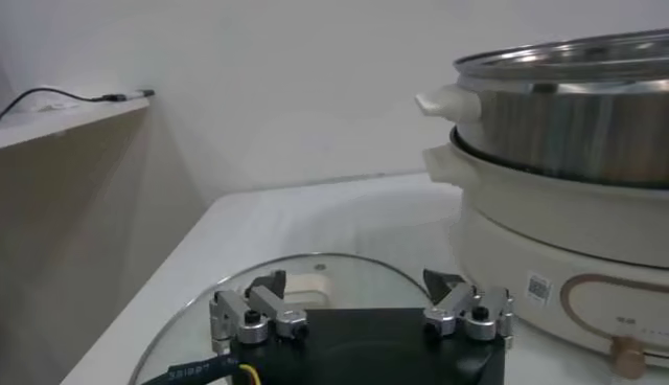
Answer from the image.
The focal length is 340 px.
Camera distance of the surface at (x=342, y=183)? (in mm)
672 mm

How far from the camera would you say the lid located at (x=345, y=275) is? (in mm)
398 mm

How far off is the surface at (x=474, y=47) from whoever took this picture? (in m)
0.587 m

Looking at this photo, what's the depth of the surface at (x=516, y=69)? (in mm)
227 mm

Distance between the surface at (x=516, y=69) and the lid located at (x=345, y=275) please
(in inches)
10.6 in

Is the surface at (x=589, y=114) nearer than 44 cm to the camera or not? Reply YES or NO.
YES

